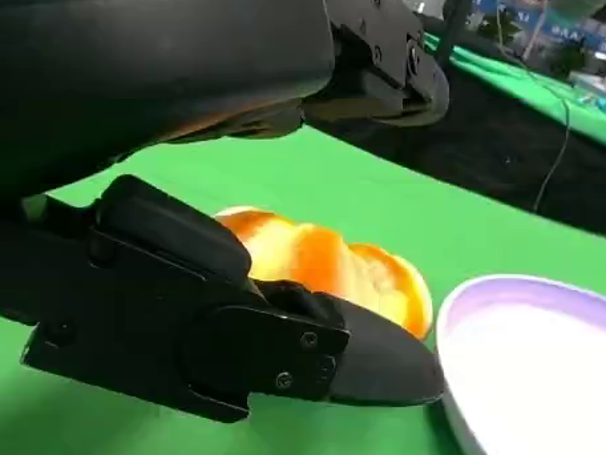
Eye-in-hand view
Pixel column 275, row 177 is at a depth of 0.392m.
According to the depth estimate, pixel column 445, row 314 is 0.211m from the camera.
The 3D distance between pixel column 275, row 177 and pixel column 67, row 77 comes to 0.334m.
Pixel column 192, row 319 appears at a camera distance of 0.090m.
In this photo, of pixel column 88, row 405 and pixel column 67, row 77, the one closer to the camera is pixel column 67, row 77.
